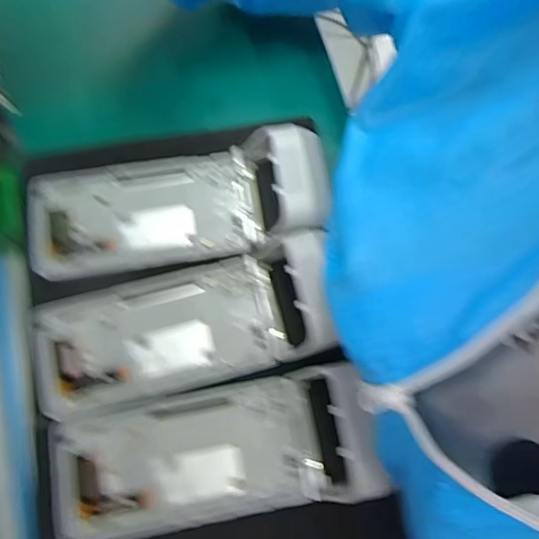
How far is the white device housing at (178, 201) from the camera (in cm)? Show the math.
Edge pixels: (26, 223), (329, 178)
Real size ≈ 23.0 cm
Apparent size = √((329 - 26)² + (223 - 178)²) = 306 px
Focal length ≈ 480 px
Depth = focal length · real size / apparent size = 480 · 23.0 / 306 = 36.1 cm
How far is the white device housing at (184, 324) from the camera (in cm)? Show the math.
Edge pixels: (36, 372), (322, 289)
Real size ≈ 21.1 cm
Apparent size = √((322 - 36)² + (372 - 289)²) = 298 px
Depth = focal length · real size / apparent size = 480 · 21.1 / 298 = 34.0 cm
